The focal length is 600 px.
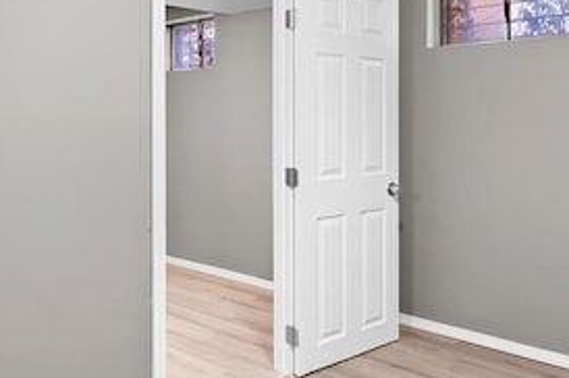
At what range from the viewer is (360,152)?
3.46 metres

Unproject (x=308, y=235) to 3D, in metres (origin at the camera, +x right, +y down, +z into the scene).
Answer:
(0.13, 0.23, 3.24)

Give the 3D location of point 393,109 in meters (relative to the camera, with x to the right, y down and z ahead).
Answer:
(0.67, -0.50, 3.63)

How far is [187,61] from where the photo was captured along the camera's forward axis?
5690mm

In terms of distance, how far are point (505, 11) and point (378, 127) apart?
1.03m

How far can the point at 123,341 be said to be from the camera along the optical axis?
2.56 metres

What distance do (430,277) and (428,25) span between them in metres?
1.59

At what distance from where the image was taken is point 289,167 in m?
3.18

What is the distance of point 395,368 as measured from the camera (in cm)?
338

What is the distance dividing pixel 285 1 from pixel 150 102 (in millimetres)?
1008

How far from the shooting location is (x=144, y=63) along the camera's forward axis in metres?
2.51

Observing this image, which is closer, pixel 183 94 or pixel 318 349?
pixel 318 349

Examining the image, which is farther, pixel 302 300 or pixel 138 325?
pixel 302 300

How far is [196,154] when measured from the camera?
17.8 ft

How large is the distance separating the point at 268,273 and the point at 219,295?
43 centimetres

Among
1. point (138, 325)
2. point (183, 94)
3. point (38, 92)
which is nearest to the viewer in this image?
point (38, 92)

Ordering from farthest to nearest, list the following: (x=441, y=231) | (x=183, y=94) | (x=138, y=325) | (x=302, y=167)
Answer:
(x=183, y=94) → (x=441, y=231) → (x=302, y=167) → (x=138, y=325)

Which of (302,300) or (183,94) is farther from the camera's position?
(183,94)

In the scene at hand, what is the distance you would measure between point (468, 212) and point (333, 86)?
3.84ft

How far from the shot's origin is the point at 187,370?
3373mm

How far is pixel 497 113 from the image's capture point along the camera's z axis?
136 inches

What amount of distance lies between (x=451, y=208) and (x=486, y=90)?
0.76 m

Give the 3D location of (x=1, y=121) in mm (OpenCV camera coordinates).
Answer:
(-968, -243, 2127)
